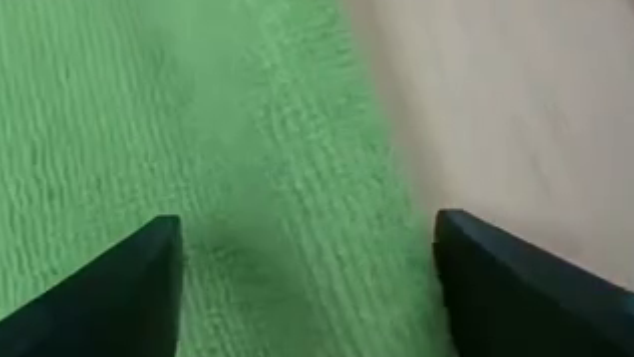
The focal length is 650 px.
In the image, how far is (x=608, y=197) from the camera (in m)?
0.12

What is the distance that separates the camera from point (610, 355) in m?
0.07

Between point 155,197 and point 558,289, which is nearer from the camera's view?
point 558,289

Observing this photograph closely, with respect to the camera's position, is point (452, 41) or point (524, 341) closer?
point (524, 341)

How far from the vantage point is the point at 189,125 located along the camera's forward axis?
0.12 meters

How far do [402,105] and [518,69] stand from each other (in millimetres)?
22

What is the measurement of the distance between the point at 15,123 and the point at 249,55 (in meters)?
0.05

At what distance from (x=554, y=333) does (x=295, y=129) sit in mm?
56

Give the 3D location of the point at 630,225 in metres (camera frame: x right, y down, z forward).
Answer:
(0.052, 0.008, 0.117)

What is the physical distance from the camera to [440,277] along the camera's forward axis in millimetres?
108

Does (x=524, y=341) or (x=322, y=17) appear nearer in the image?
(x=524, y=341)

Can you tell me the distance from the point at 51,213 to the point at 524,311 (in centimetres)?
8.6

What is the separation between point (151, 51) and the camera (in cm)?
12.4

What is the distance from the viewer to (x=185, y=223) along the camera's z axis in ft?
0.39

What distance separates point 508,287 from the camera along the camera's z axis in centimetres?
8.5

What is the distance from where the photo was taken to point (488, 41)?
0.408 feet

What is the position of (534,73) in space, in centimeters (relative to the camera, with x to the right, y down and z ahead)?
(3.9, -1.9, 12.3)

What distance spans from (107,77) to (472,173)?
0.07 m

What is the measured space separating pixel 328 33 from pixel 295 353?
0.186ft

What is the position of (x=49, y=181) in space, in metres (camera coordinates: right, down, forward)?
(-0.052, 0.001, 0.122)

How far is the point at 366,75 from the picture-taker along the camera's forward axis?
4.97 inches
